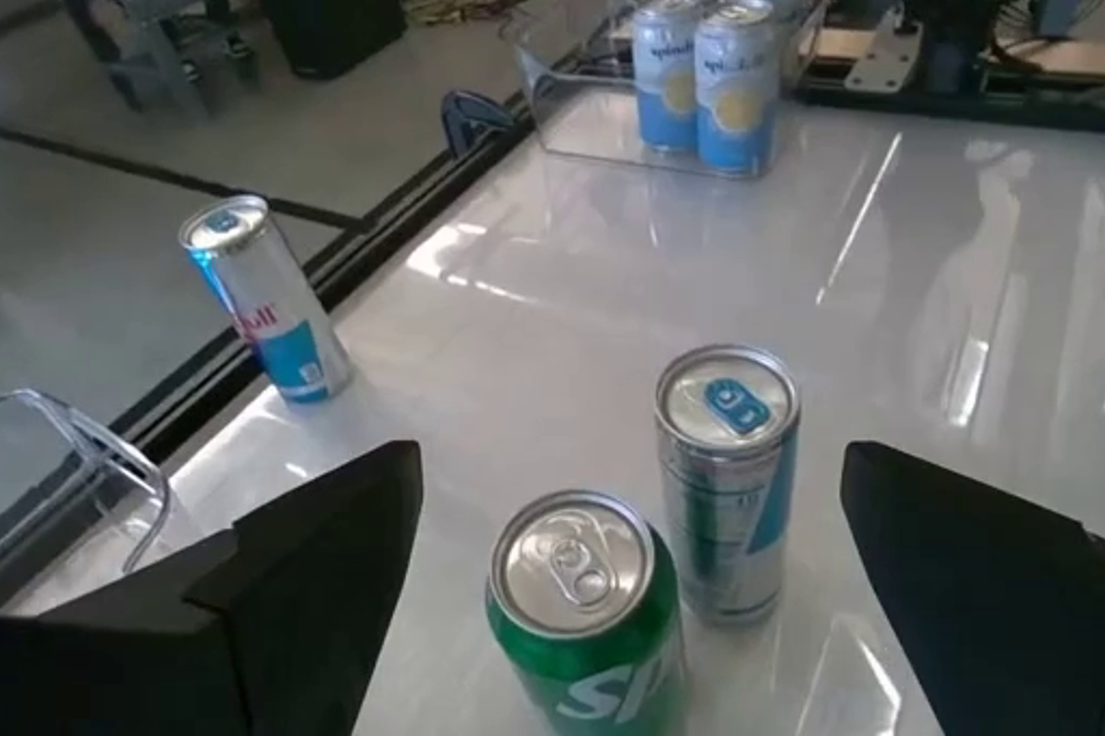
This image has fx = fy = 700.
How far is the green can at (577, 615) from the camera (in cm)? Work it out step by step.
Real span ≈ 6.1 cm
Edge pixels: (490, 623), (679, 606)
Span in pixels = sqrt((679 - 490)^2 + (623 - 606)^2) = 190 px
Depth = focal length * real span / span in pixels = 700 * 6.1 / 190 = 22.5 cm
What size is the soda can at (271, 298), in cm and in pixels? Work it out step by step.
Real span ≈ 13.9 cm
Edge pixels: (212, 206), (332, 393)
Span in pixels = sqrt((332 - 212)^2 + (393 - 206)^2) = 222 px
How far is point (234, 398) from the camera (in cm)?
49.9
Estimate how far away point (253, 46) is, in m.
3.751
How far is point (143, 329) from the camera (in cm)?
220.9
